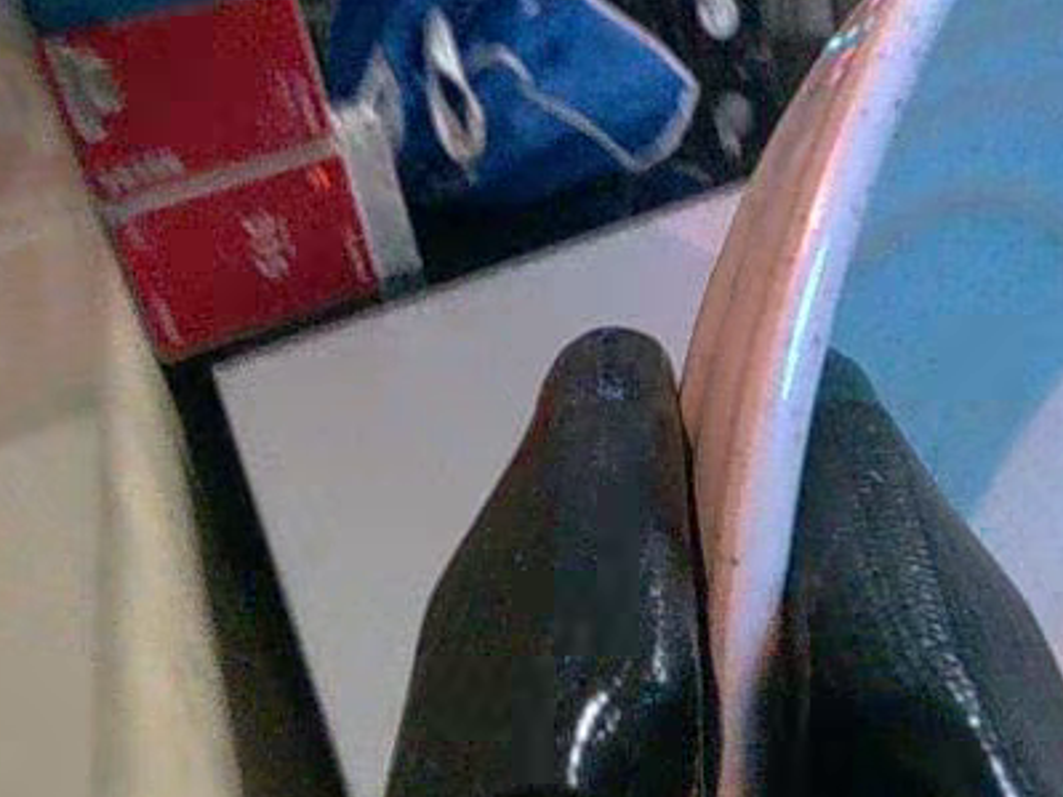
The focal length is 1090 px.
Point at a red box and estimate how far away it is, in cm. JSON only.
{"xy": [233, 259], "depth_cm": 73.4}
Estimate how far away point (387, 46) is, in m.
0.820
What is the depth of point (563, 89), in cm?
87.8
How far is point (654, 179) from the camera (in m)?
0.926
